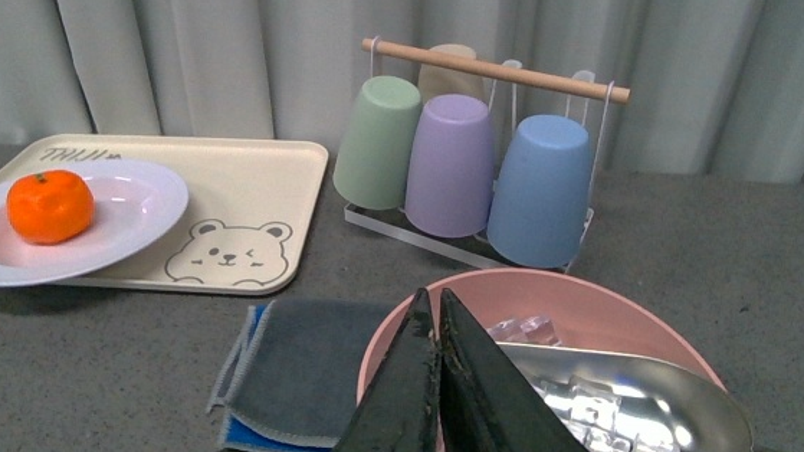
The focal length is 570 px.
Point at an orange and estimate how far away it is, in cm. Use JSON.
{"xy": [48, 203], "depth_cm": 53.3}
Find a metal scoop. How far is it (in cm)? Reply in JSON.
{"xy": [662, 393], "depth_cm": 30.1}
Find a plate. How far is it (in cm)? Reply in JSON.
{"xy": [140, 196], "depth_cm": 61.8}
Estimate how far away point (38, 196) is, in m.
0.533
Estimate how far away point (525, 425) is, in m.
0.068
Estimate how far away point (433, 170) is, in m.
0.473
